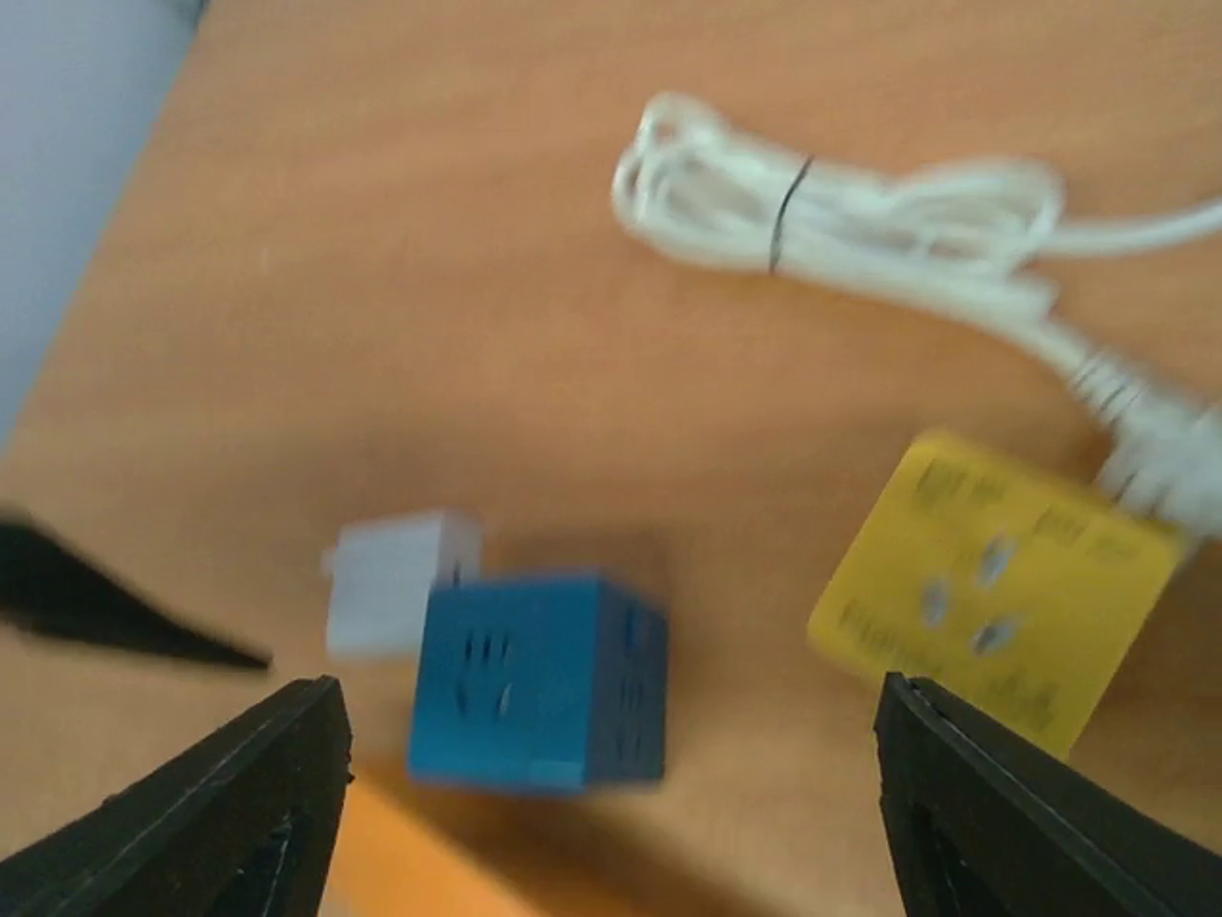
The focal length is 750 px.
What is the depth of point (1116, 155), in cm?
25.6
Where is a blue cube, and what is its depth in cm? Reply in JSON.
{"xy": [541, 688], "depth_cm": 20.7}
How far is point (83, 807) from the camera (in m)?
0.349
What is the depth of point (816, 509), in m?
0.255
